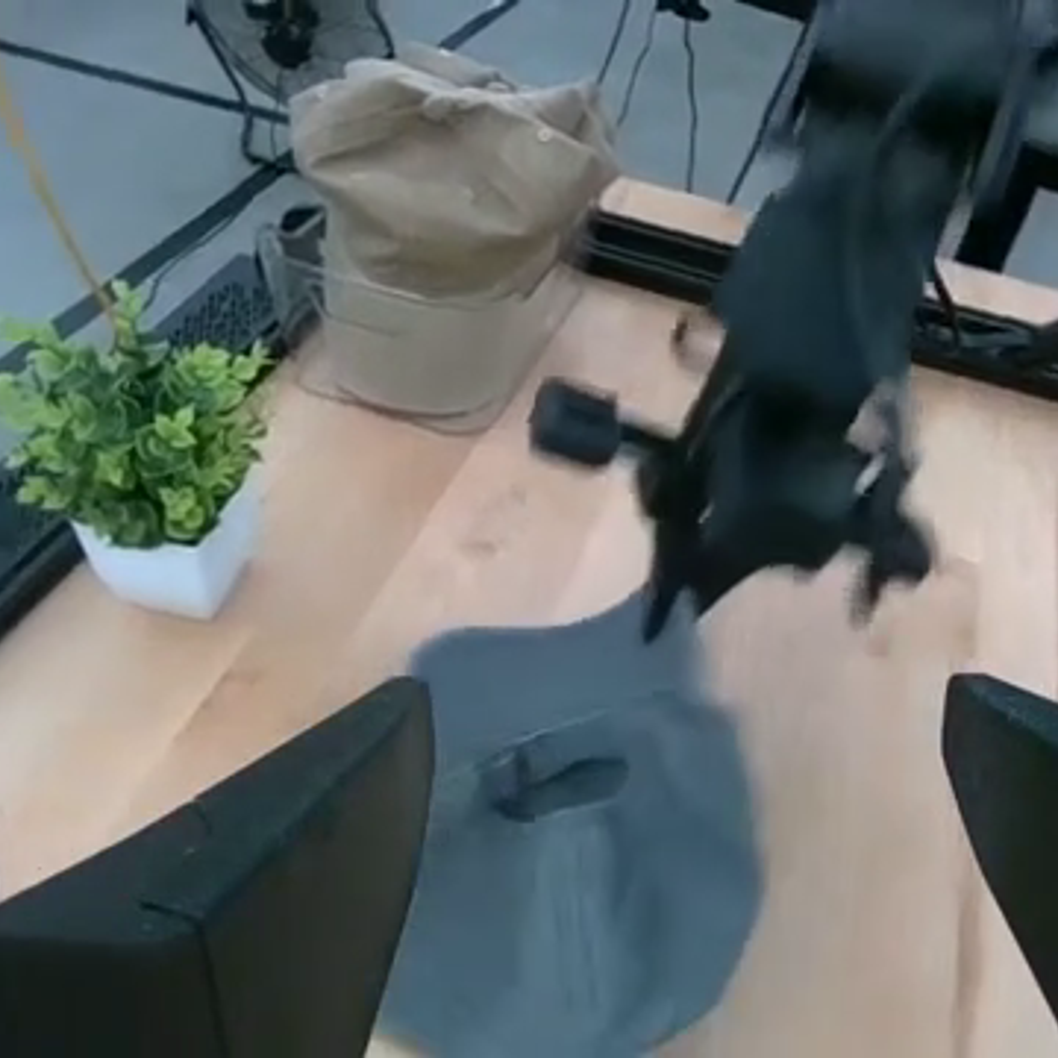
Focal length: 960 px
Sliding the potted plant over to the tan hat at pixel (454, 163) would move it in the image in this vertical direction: up.
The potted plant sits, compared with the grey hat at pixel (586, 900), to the left in the photo.
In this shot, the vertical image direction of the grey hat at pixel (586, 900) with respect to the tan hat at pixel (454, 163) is down.
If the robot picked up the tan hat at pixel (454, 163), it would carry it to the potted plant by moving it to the left in the frame.
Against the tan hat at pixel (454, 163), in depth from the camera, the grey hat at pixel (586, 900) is closer.
